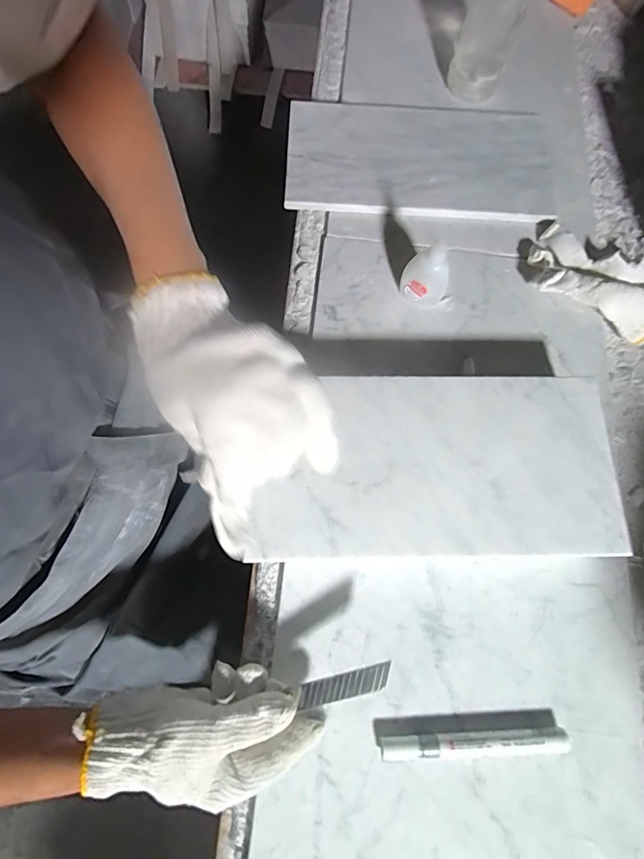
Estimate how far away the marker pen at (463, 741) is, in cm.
32.7
